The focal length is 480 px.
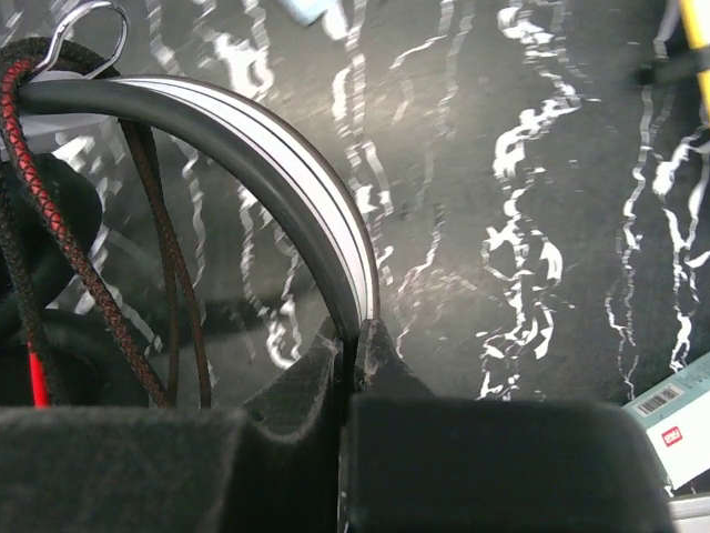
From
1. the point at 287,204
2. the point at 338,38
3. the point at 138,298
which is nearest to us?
the point at 287,204

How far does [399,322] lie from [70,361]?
0.18m

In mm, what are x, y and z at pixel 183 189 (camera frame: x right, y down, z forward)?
(-96, -43, 276)

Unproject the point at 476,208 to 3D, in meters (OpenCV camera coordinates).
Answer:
(0.075, -0.036, 0.292)

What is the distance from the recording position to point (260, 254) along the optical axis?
0.943 feet

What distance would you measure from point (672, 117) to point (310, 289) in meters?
0.25

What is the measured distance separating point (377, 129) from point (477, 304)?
0.412 feet

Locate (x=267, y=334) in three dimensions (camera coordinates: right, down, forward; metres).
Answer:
(-0.053, 0.042, 0.298)

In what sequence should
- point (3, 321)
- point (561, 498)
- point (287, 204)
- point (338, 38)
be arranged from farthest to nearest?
point (338, 38) → point (3, 321) → point (287, 204) → point (561, 498)

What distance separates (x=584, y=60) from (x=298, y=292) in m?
0.22

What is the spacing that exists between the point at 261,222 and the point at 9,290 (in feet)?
0.43

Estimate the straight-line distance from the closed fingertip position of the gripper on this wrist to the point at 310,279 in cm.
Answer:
14.7

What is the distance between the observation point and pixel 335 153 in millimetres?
278

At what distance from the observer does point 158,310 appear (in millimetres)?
289

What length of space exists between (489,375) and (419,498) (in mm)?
307

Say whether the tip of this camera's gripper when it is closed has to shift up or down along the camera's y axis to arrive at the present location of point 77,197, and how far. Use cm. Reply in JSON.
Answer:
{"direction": "up", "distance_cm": 4.5}

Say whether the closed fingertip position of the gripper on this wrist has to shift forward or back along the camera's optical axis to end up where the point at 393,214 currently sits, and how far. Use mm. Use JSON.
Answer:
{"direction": "forward", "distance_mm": 139}

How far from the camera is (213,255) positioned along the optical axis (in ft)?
0.94

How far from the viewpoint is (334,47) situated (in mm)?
265

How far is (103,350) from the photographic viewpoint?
0.22 m

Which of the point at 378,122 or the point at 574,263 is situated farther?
the point at 574,263

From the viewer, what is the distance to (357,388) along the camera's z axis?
91 millimetres

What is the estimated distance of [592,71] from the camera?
0.28 metres

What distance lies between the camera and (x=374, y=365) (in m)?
0.10

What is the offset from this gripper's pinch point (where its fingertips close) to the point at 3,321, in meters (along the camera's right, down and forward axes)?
(-0.128, 0.001, 0.031)

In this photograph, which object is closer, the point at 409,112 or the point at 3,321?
the point at 3,321
